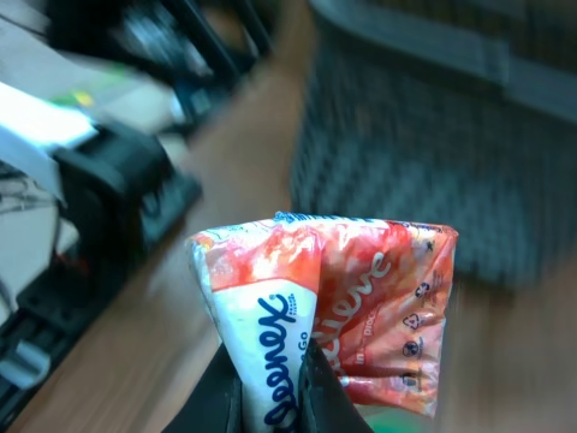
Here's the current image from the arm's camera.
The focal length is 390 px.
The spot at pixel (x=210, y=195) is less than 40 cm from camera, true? No
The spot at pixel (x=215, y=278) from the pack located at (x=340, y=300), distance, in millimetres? Roughly 33 mm in a straight line.
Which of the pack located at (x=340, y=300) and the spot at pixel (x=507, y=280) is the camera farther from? The spot at pixel (x=507, y=280) sits farther back.
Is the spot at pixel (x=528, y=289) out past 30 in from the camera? No
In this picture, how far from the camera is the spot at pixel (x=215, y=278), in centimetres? Somewhere near 7.4 cm.
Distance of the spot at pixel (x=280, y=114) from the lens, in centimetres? Maybe 67.7 cm.
